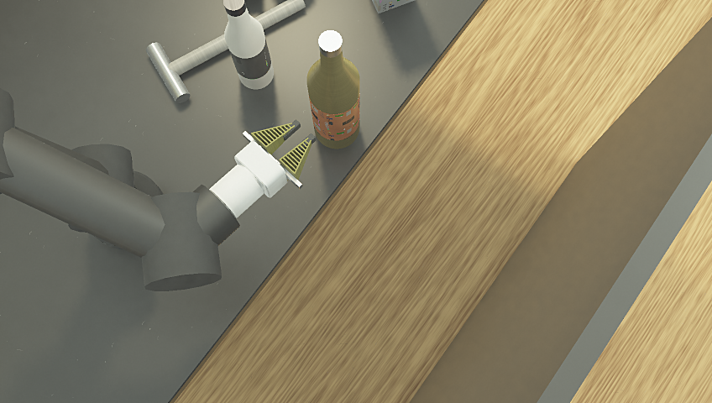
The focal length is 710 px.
Under 2 m from the camera, the hammer at pixel [208, 50]? Yes or no?
yes
How far into the scene is the bottle at pixel [248, 46], counting from the camera (m)?
1.08
Out of pixel [402, 299] and pixel [367, 75], which one is the farther away?
pixel [402, 299]
What's the depth to pixel [421, 74] (m)?
1.22
Which is closest to the camera between pixel [284, 17] and pixel [344, 78]?
pixel [344, 78]
Need the closer of pixel [263, 23] and pixel [573, 68] to the camera.
pixel [263, 23]
Tell me the distance between the bottle at pixel [248, 46] and the hammer at pixel [208, 50]. Report lengths in m.
0.16
